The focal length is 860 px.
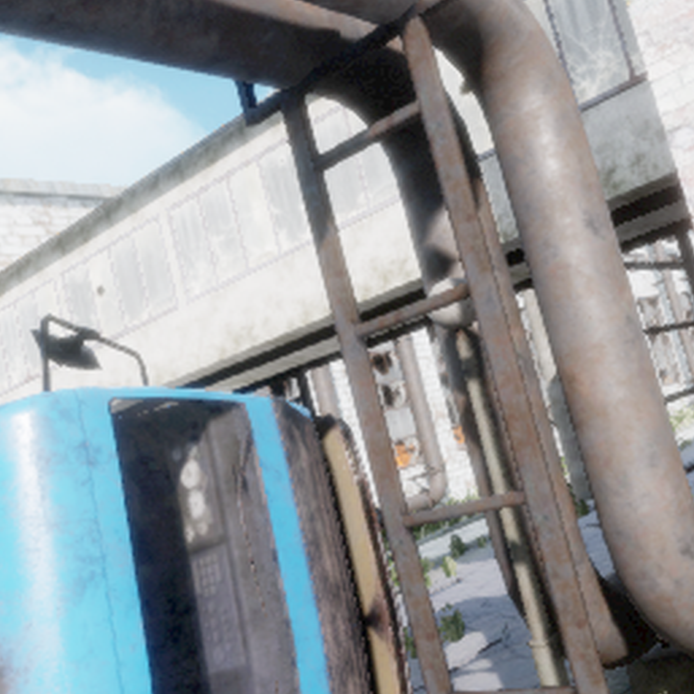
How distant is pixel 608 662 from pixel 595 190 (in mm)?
3111

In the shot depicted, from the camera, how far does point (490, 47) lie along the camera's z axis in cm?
500

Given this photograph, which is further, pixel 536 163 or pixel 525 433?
pixel 536 163

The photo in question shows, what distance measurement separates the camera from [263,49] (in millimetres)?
4846

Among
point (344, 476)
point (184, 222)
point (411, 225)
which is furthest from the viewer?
point (184, 222)

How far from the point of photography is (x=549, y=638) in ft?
16.0

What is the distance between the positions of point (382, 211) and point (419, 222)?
529 cm

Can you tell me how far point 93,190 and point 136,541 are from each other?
66.1 ft

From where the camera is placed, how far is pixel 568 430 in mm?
21573

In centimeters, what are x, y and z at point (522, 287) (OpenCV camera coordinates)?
(270, -91, 1283)

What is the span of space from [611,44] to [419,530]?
17.1 metres

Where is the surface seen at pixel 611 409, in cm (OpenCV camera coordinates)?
(155, 36, 485)

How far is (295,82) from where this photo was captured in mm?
5188

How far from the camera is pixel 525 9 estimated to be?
504cm

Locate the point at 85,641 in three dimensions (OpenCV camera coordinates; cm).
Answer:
(-107, 126, 417)

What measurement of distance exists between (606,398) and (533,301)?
17587 mm

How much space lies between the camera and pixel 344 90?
544 cm

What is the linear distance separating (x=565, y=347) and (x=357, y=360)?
122 centimetres

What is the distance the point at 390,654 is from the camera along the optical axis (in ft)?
19.5

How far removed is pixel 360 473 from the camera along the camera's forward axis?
6571 millimetres

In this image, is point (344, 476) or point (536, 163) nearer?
point (536, 163)

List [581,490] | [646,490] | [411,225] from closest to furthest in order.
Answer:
[646,490] → [411,225] → [581,490]

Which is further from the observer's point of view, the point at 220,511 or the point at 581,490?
the point at 581,490
